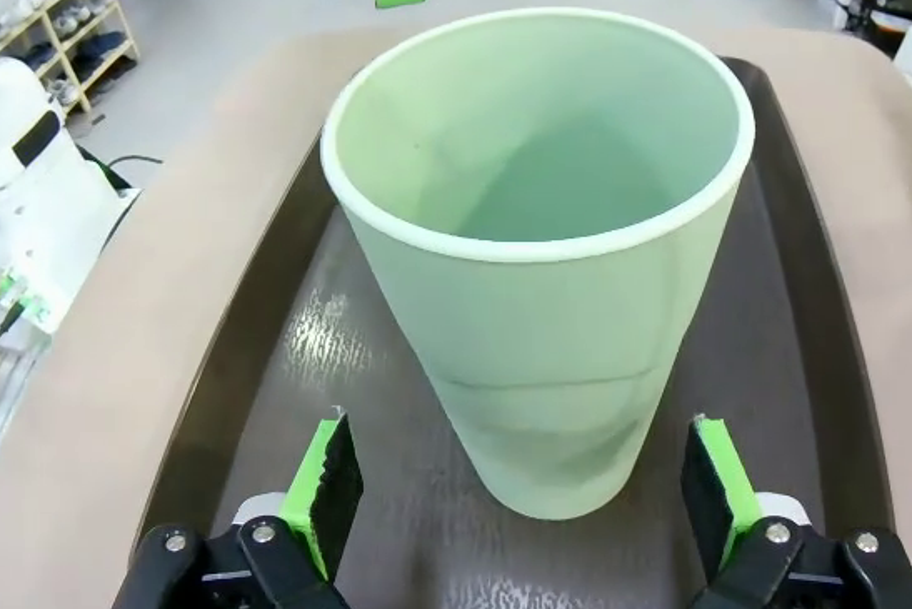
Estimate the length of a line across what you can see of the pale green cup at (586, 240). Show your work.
True span: about 10.6 cm
Endpoints: (475, 16), (662, 391)
Apparent span = sqrt((662 - 475)^2 + (391 - 16)^2) = 419 px
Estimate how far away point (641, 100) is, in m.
0.146
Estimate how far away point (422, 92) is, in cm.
13.7
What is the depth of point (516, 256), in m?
0.096
